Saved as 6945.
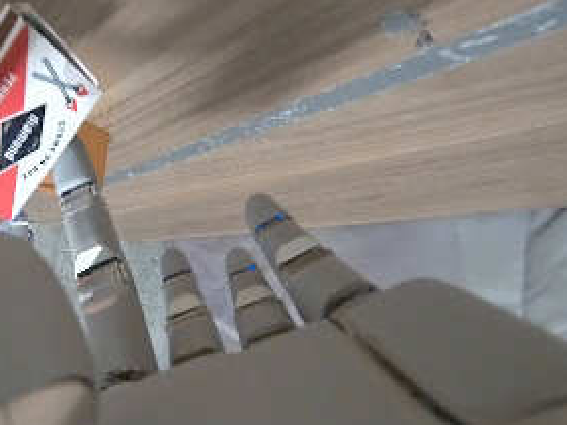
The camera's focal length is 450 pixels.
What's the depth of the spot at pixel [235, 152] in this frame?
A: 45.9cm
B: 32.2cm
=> B
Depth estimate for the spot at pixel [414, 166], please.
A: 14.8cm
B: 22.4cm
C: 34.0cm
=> C
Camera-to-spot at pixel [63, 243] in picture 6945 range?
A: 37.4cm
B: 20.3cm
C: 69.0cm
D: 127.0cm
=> C
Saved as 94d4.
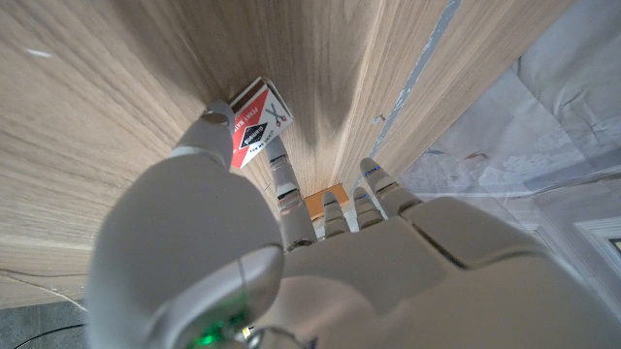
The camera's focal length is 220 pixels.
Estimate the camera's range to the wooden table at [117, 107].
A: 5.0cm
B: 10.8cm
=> B
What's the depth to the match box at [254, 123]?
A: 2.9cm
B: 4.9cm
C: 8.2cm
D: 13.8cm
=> D
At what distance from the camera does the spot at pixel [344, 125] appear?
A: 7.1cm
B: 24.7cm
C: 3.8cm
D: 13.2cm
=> B
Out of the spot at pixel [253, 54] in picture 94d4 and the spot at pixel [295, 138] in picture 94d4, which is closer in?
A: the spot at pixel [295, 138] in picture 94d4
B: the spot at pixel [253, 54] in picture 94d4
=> B
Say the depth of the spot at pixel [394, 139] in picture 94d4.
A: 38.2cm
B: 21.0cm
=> A
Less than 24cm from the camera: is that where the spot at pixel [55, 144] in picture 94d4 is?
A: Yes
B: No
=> A
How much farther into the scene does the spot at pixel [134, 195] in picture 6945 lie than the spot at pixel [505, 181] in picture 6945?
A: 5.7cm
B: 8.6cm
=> B
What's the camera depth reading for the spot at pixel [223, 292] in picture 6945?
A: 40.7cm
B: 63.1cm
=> B
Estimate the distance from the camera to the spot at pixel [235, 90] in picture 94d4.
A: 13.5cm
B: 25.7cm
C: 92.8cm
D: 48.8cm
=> A
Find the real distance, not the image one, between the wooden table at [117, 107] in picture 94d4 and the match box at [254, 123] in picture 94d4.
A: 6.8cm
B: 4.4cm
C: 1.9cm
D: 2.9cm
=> A
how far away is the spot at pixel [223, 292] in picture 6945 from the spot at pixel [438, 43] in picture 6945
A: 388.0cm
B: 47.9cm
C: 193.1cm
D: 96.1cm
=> B
